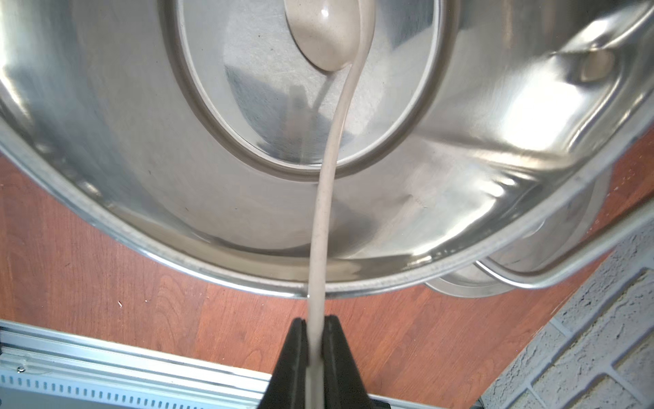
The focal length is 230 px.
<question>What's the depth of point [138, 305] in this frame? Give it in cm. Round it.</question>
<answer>31 cm</answer>
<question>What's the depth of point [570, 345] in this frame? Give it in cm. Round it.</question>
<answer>38 cm</answer>
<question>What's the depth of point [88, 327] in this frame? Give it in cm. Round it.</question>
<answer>32 cm</answer>
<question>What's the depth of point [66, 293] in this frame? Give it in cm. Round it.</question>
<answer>30 cm</answer>
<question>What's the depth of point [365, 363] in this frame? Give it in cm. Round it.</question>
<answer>38 cm</answer>
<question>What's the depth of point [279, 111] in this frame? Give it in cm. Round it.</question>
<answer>23 cm</answer>
